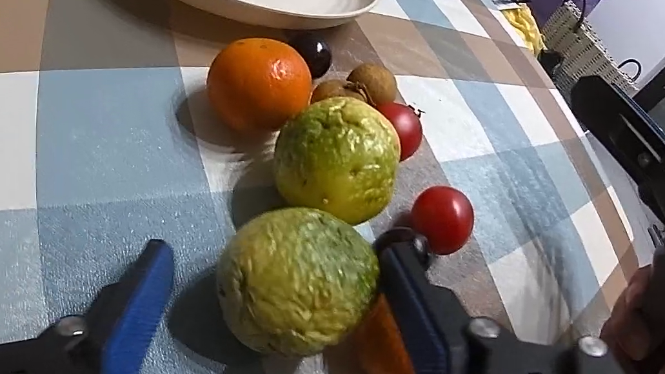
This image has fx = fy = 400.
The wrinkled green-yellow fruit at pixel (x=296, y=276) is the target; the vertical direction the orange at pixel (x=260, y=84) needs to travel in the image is down.
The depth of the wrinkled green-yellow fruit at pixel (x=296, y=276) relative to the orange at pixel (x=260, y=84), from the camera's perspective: closer.
